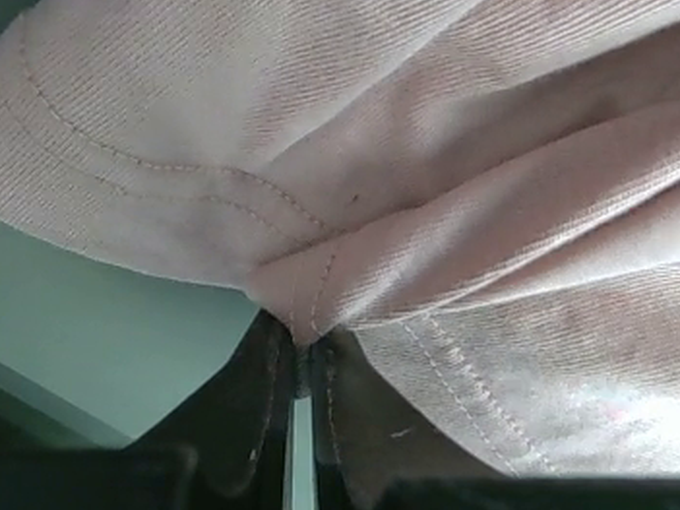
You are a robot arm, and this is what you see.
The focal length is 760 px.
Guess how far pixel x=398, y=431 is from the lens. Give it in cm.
about 8.5 cm
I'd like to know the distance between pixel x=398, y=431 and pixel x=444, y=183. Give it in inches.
about 1.7 in
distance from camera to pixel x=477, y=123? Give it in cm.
about 10.8 cm
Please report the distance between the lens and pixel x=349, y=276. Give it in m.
about 0.120 m
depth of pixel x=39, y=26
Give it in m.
about 0.096 m
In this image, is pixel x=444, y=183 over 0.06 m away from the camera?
yes
